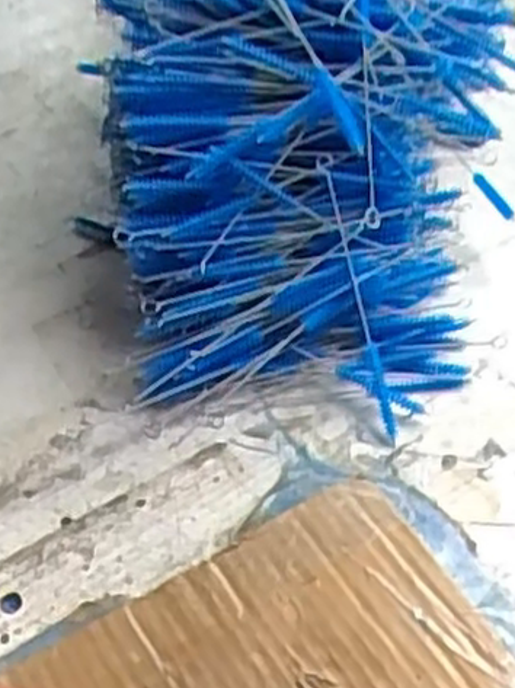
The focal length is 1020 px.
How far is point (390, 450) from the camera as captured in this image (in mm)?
444

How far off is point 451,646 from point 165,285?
196 millimetres

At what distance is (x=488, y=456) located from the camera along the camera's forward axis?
0.440m

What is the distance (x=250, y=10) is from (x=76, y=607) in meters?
0.266

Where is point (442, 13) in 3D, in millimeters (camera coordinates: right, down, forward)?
(85, -149, 479)

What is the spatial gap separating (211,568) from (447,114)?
0.233 metres

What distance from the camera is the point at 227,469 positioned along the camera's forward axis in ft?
1.444

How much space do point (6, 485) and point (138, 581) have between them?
0.078 metres

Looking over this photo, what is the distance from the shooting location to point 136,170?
46.6cm

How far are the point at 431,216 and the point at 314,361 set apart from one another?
0.092 meters

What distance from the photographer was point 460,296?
0.487m

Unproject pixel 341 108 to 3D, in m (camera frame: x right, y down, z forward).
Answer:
(0.037, -0.102, 0.458)

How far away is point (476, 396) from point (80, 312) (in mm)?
195

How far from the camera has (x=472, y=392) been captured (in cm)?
46.5

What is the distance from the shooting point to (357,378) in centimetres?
46.6

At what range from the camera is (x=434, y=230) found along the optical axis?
1.631ft

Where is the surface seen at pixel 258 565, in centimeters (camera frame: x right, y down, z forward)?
(0.0, 8.8, 40.0)

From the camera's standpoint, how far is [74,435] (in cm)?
45.2
